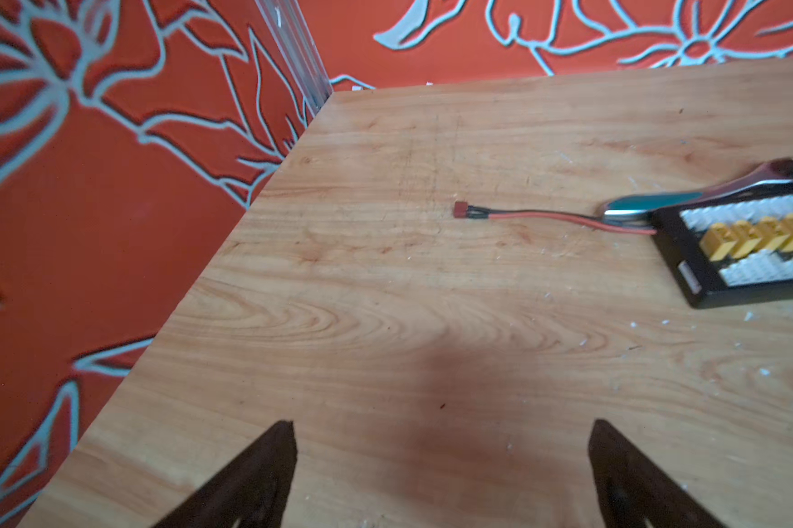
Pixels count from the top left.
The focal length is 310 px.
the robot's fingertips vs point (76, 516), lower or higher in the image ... higher
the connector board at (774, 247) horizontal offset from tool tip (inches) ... 8 right
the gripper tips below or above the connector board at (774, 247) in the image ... below
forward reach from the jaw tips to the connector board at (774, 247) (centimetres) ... 11
